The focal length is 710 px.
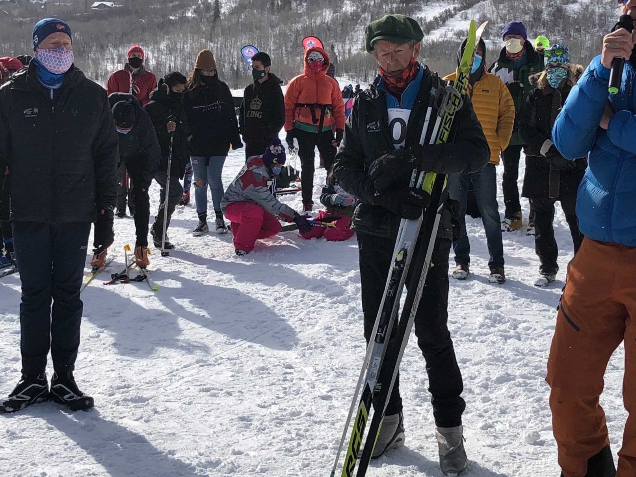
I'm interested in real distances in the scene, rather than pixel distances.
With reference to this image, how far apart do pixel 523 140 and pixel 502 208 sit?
3.40 metres

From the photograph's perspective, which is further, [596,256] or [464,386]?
[464,386]

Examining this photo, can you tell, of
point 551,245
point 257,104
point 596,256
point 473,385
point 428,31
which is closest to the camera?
point 596,256

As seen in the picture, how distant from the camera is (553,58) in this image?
20.4 ft

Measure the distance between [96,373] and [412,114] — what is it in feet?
9.26

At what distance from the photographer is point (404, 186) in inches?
127

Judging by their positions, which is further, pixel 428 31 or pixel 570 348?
pixel 428 31

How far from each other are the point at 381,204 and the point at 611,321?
1.07 metres

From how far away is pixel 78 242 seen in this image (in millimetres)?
4065

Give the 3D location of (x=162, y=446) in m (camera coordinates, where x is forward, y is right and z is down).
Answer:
(3.70, -0.80, 1.08)

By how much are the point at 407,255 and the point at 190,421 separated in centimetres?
168

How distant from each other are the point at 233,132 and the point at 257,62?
1.12m

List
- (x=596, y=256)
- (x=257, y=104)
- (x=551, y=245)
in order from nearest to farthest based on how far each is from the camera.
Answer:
(x=596, y=256), (x=551, y=245), (x=257, y=104)

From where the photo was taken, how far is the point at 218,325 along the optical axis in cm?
573

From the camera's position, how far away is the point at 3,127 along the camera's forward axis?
3.94 m

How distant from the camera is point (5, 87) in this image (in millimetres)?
3918

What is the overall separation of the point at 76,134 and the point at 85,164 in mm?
175

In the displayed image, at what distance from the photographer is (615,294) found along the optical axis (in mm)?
2622

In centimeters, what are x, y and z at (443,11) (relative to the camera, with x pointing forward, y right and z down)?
(5697, 1024, -1845)

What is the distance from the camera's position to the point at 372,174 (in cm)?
317

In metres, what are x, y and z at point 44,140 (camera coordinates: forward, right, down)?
(3.92, -1.51, -0.55)

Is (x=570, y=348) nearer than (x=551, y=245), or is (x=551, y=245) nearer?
(x=570, y=348)

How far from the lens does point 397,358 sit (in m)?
3.22
